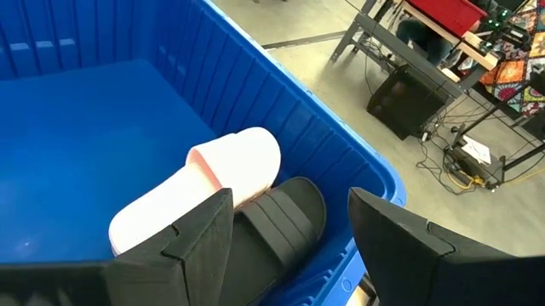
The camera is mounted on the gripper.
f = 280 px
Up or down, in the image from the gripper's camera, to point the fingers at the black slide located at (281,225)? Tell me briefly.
Should be down.
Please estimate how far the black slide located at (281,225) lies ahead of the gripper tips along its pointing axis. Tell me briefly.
Roughly 185 mm.
